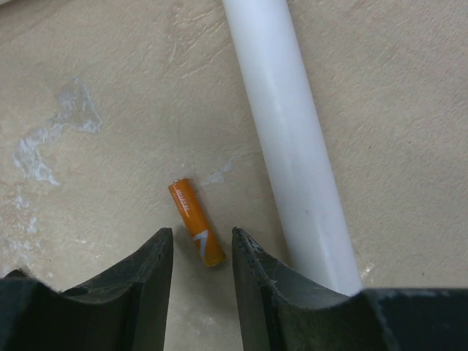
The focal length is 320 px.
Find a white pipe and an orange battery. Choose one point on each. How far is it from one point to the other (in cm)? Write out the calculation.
White pipe: at (289, 139), depth ≈ 12.6 cm
Orange battery: at (195, 231), depth ≈ 15.2 cm
Difference across the image ≈ 5.6 cm
Depth difference = 15.2 - 12.6 = 2.6 cm
Total distance = √(difference across the image² + depth difference²) = √(5.6² + 2.6²) = 6.2 cm
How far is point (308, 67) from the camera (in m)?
0.147
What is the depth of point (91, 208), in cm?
16.5
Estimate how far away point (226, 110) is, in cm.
15.3
